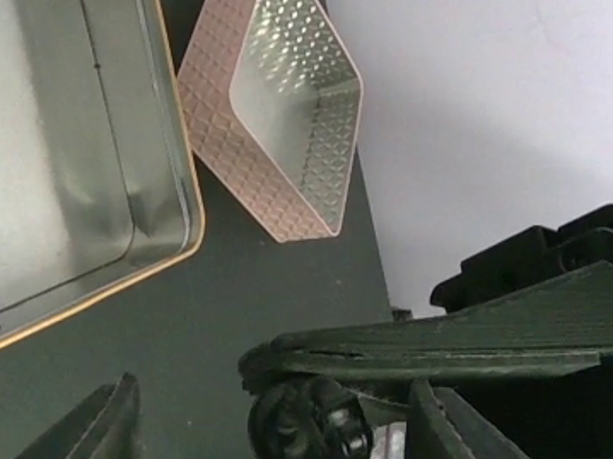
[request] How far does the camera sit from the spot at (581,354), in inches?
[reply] Maybe 5.0 in.
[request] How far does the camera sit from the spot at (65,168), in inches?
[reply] Maybe 13.6 in.
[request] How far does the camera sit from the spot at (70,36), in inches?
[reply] Maybe 13.9 in.
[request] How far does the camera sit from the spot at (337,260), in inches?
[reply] Maybe 25.4 in.
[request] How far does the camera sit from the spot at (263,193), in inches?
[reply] Maybe 19.0 in.
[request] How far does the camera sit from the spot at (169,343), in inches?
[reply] Maybe 16.4 in.
